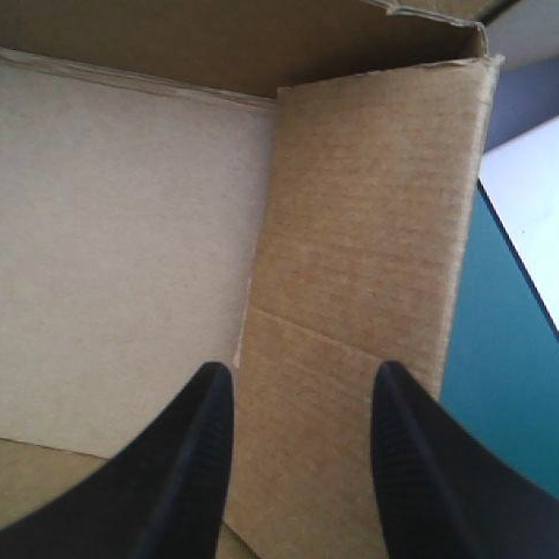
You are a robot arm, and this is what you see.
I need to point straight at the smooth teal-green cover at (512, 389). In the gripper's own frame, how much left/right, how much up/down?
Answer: 10.1 cm to the right / 8.3 cm down
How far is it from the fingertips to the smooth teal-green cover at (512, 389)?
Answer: 18.3 cm
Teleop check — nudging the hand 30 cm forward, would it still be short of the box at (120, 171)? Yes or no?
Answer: no
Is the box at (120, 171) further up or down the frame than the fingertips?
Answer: up
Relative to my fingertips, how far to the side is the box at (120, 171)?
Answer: 8.0 cm to the left
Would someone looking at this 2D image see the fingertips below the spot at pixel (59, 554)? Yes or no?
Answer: no
